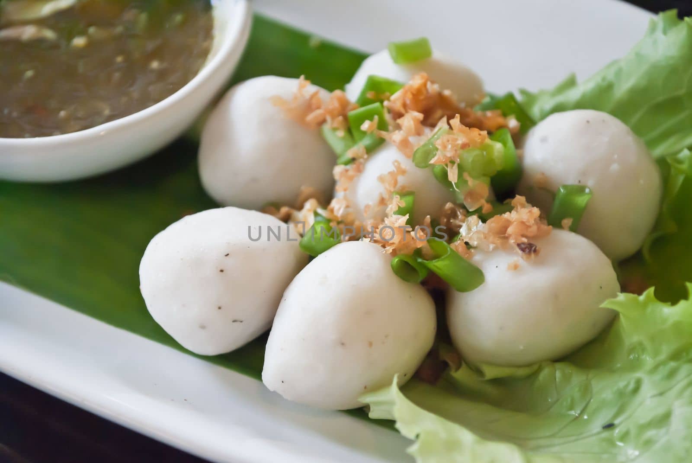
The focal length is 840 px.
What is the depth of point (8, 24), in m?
0.190
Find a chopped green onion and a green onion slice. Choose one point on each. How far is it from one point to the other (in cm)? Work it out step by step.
Chopped green onion: pixel (453, 267), depth ≈ 14.4 cm
Green onion slice: pixel (508, 164), depth ≈ 15.6 cm
Difference across the image ≈ 2.2 cm
Depth difference = 15.6 - 14.4 = 1.2 cm
Total distance = sqrt(difference across the image^2 + depth difference^2) = sqrt(2.2^2 + 1.2^2) = 2.5 cm
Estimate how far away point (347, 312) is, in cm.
14.0
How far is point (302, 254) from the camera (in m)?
0.158
